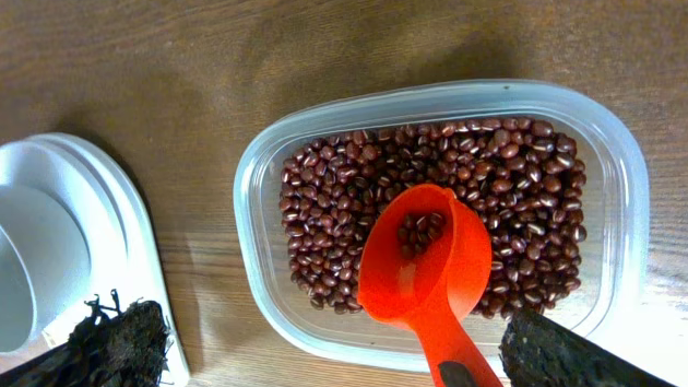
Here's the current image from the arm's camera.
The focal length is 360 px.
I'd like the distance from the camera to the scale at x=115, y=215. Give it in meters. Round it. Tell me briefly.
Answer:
0.25 m or so.
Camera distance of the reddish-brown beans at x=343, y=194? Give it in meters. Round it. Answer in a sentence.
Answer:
It's about 0.17 m away.
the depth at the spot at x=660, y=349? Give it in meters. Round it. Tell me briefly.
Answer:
Roughly 0.19 m.
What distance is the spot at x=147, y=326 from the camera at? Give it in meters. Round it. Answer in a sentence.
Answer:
It's roughly 0.09 m from the lens.
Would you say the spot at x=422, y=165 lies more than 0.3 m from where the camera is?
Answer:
No
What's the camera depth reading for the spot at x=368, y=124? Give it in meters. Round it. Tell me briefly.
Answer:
0.14 m from the camera.
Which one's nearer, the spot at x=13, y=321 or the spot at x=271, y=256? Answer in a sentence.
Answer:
The spot at x=271, y=256 is closer.
